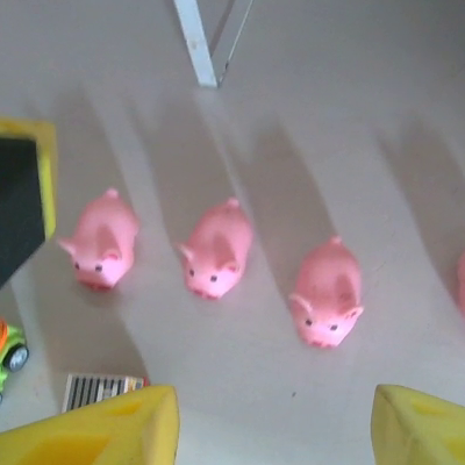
Q1. Along the gripper's pointing axis, does a displacement of 270 mm bring the fingertips beyond the plane level with the pink pig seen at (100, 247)?
A1. yes

Q2. If the goal is to move the gripper away from the pink pig, is the correct sideways direction left or right?
A2. right

